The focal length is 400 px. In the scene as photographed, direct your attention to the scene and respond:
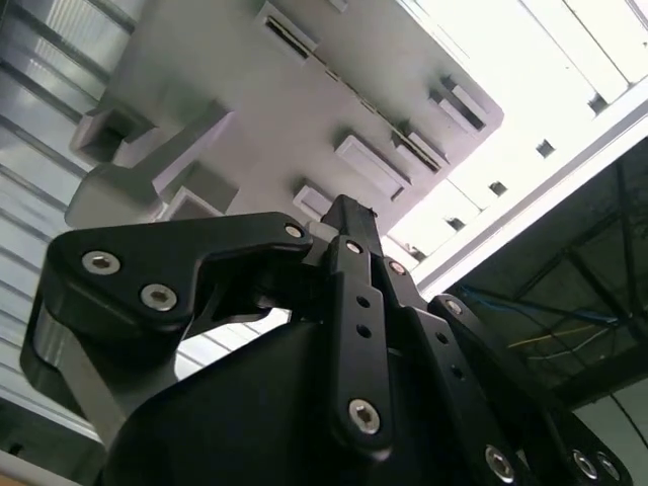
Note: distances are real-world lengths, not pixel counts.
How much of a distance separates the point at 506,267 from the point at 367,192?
1.142 metres

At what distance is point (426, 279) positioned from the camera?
34.2 cm

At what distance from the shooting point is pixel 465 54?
9.82 inches

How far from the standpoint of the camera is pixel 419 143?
0.823 ft

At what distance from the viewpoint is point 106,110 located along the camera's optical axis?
253 mm

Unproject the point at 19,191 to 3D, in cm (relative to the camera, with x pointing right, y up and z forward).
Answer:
(-24.3, 3.9, 31.9)

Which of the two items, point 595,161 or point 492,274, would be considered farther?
point 492,274

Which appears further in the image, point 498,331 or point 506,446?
point 498,331

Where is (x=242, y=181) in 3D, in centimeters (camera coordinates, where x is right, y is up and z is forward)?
(-5.9, 4.3, 29.5)

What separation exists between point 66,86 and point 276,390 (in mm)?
295

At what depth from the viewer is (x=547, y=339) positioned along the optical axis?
1.397m

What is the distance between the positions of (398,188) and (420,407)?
21.4 centimetres

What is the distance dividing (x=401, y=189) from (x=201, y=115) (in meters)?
0.140

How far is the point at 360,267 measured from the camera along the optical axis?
11.6 cm

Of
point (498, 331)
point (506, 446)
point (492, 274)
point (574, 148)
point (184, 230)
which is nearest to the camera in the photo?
point (506, 446)

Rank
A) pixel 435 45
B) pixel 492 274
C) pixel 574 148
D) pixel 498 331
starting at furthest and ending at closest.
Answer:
pixel 498 331 > pixel 492 274 > pixel 574 148 > pixel 435 45

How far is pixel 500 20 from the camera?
23.9cm

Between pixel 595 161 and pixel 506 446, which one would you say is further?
pixel 595 161

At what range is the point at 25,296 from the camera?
0.375 meters

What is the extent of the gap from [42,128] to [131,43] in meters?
0.101

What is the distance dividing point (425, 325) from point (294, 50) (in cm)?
18.7

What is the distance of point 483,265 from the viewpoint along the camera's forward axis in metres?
1.291

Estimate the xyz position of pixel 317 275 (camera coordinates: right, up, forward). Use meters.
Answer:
(-0.001, -0.010, 0.114)
